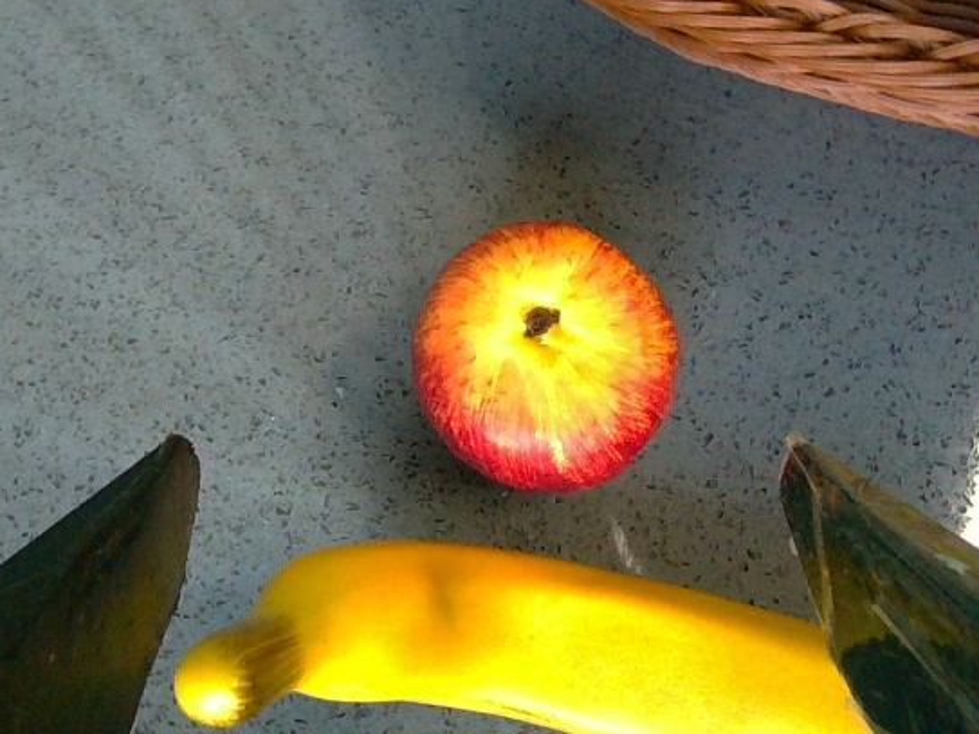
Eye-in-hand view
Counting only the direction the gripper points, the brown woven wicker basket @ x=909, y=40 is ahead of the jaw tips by 10.8 centimeters.
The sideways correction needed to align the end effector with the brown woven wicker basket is 11.3 centimeters to the right.
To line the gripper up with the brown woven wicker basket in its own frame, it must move 3.9 centimeters up.
